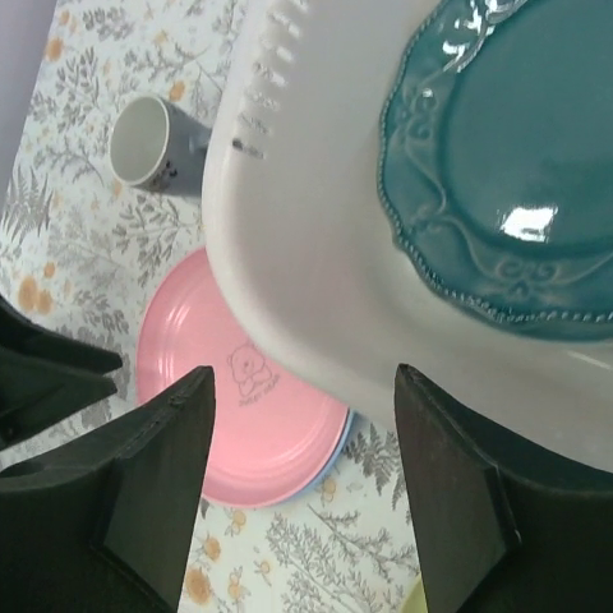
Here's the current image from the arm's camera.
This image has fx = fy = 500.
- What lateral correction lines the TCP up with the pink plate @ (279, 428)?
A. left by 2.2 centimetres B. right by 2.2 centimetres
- A
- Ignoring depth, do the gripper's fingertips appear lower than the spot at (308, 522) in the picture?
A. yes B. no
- B
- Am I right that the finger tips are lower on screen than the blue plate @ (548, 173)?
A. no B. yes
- B
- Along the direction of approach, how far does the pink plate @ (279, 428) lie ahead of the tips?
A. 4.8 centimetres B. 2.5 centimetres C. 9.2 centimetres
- C
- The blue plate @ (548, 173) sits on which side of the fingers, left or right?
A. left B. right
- B
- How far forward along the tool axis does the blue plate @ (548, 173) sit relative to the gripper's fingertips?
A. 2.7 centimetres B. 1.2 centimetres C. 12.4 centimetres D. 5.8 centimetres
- C
